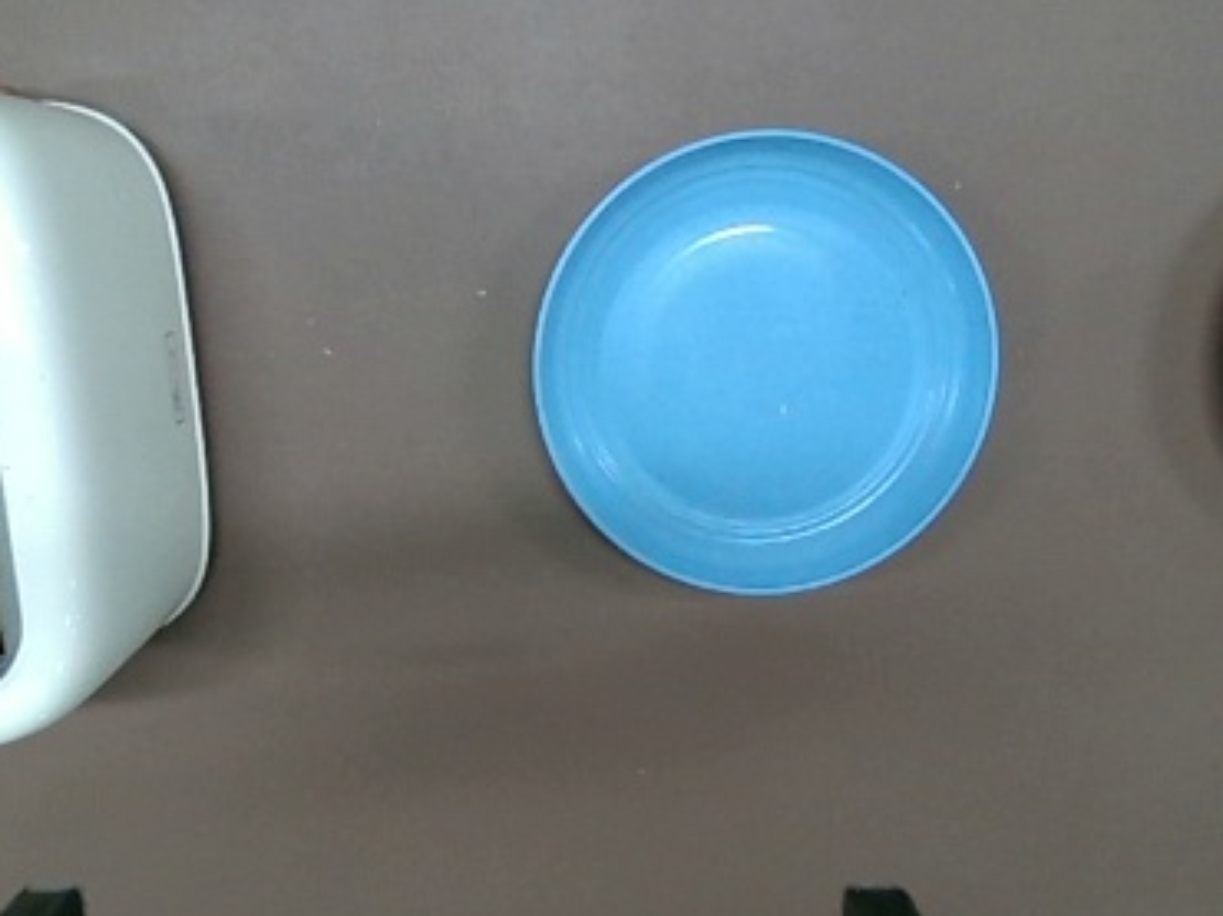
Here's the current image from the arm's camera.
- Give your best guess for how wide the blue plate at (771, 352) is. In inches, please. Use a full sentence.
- The real-world width of the blue plate at (771, 352) is close to 7.8 inches.
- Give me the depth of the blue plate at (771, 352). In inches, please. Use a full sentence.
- The distance from the camera to the blue plate at (771, 352) is 22.2 inches.
